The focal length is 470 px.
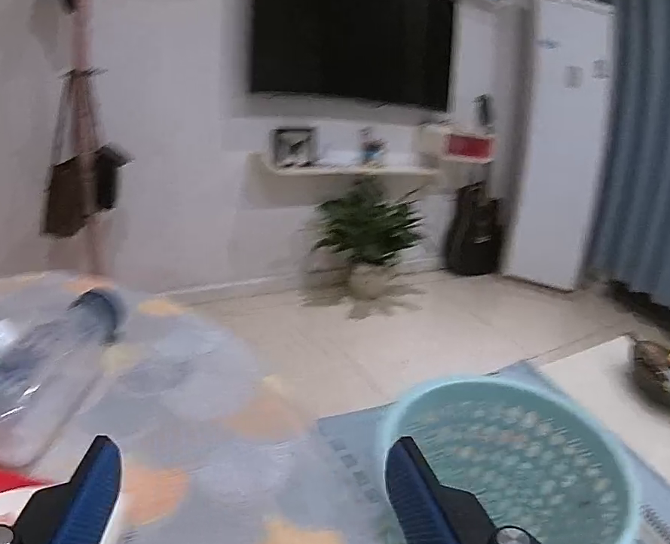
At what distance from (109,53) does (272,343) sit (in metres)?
1.271

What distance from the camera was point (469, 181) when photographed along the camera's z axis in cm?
254.1

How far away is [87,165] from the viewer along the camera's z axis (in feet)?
4.267

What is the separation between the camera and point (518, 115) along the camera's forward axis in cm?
259.0

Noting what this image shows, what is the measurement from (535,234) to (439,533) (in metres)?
2.664

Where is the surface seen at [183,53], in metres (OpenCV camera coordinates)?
(-0.538, -0.857, 1.572)

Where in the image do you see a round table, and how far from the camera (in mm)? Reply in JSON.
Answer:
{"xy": [229, 521], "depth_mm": 199}

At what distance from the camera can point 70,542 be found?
66 mm

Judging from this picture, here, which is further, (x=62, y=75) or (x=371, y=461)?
(x=62, y=75)

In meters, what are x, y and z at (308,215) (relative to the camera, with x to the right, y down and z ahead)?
(-0.116, -0.259, 2.102)

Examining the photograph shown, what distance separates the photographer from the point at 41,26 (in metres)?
1.255

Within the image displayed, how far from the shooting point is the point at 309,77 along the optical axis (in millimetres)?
1809

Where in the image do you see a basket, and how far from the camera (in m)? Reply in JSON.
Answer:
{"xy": [508, 506], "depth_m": 0.487}

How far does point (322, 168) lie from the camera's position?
76.96 inches

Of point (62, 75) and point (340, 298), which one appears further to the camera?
point (340, 298)

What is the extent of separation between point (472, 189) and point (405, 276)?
2.089 ft

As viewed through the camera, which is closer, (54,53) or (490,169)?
(54,53)

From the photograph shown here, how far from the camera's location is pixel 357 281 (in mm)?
2128

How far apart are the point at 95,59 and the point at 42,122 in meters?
0.300

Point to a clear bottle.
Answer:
[48,363]
